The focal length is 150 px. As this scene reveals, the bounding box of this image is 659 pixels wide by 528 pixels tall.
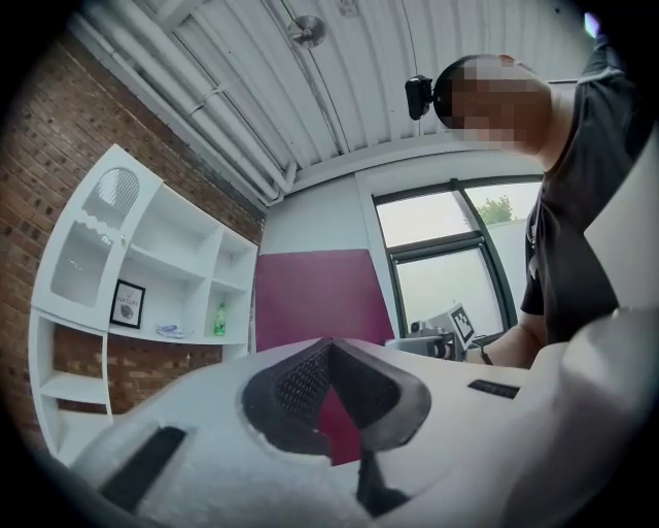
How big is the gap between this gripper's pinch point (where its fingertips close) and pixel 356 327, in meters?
0.084

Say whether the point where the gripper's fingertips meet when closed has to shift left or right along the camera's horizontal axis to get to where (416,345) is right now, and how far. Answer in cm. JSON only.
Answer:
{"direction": "right", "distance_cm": 9.7}

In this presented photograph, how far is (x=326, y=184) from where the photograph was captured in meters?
1.541

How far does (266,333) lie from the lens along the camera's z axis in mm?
170

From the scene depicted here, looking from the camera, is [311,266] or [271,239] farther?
[271,239]

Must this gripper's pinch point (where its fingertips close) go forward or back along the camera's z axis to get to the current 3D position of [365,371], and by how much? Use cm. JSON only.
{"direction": "back", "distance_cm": 3.8}

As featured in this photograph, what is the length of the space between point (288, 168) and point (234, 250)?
3.372ft

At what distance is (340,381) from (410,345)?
0.371 ft

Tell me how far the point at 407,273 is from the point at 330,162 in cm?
131.5

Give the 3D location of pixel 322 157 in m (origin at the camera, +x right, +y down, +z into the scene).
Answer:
(-0.068, -1.086, 1.441)

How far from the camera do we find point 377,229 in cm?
112.5

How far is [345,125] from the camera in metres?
1.150

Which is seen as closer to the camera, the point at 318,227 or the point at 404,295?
the point at 404,295

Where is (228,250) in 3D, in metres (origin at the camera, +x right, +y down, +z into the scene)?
(-0.740, -0.086, 1.022)

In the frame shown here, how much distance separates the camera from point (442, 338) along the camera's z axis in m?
0.172

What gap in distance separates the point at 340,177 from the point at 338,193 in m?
0.233

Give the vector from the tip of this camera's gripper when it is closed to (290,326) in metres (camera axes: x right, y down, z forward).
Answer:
(-0.054, 0.025, 0.067)

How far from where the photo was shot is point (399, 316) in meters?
1.089

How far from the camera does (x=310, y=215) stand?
4.751ft

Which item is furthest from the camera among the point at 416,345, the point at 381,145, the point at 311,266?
the point at 381,145

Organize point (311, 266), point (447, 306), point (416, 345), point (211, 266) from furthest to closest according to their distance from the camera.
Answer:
point (447, 306)
point (211, 266)
point (311, 266)
point (416, 345)

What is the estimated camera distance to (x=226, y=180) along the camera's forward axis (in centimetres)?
118.0

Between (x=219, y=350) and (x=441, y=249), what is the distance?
189.2 centimetres

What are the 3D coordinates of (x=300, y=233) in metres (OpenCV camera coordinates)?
(-0.268, -0.260, 1.402)

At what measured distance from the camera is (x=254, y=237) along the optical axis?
1.457m

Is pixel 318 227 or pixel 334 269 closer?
pixel 334 269

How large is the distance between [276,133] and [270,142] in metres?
0.109
